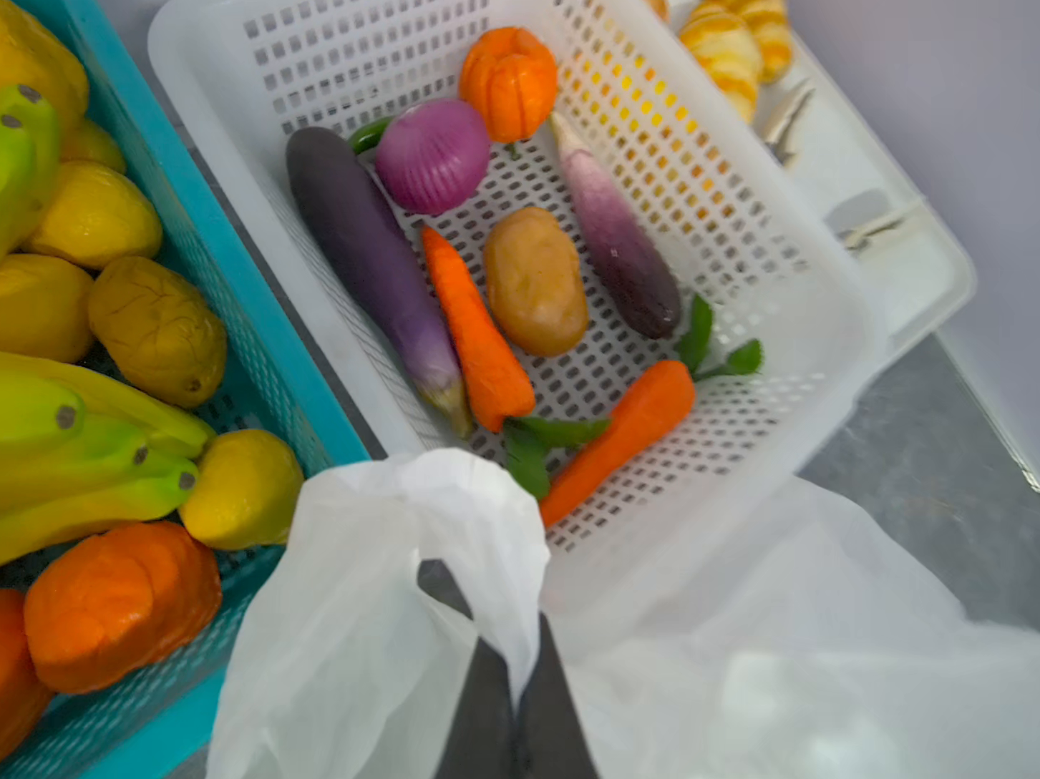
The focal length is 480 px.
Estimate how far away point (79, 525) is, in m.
0.216
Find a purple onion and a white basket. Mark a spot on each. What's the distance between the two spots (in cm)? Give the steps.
Purple onion: at (436, 147), depth ≈ 28.5 cm
White basket: at (326, 49), depth ≈ 29.0 cm
Offset in the image plane ≈ 8.9 cm
Depth offset = 29.0 - 28.5 = 0.5 cm
Distance = √(offset in the image plane² + depth offset²) = √(8.9² + 0.5²) = 8.9 cm
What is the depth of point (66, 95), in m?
0.241
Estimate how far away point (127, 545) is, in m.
0.211
